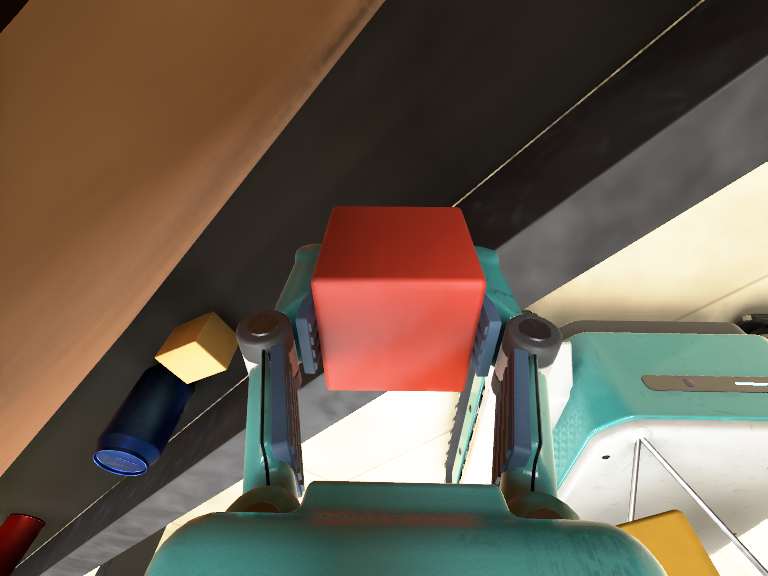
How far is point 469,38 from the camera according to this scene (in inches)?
10.17

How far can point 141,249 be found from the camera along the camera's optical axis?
78mm

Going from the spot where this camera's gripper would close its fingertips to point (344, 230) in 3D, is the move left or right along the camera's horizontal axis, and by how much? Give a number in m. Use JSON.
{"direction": "left", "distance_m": 0.018}

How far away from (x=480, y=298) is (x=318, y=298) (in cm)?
4.7

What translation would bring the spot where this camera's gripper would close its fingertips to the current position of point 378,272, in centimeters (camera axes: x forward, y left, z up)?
(-3.2, 0.6, 0.6)

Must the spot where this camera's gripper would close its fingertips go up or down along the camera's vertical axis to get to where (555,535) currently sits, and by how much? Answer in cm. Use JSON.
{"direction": "down", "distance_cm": 3.3}

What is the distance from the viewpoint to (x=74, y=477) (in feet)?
2.197

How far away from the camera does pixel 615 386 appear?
0.412 m

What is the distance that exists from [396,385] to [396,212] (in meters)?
0.063

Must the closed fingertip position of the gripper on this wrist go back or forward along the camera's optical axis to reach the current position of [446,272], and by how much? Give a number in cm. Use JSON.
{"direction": "back", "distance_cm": 3.2}

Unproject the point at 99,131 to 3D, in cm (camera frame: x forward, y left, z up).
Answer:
(2.4, 1.8, 1.0)

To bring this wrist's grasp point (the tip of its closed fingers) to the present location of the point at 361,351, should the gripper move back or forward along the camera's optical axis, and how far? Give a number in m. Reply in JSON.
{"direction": "back", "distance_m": 0.018}

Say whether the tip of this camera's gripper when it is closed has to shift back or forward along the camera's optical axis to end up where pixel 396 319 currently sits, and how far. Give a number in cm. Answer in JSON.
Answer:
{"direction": "back", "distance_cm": 2.7}

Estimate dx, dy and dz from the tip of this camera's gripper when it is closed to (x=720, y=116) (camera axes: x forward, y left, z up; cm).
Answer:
(5.8, -17.6, 9.3)

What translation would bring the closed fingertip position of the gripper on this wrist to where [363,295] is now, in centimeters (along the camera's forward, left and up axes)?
(-3.2, 1.0, -0.1)

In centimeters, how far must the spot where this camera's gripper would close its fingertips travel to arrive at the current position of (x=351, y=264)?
3.3

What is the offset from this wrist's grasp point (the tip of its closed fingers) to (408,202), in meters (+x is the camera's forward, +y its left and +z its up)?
(0.197, -0.018, 0.080)

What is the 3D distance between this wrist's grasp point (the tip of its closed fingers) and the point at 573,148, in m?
0.196

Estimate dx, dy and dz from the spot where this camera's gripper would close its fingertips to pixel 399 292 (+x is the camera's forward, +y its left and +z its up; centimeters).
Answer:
(-3.3, 0.0, 0.0)
